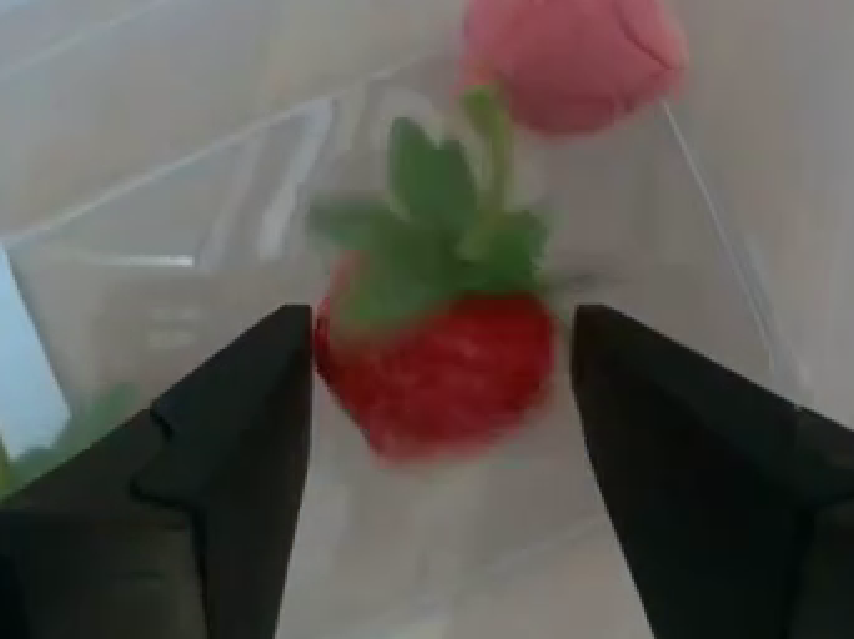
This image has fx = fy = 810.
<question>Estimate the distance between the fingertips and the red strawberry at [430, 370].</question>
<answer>0.4 centimeters</answer>
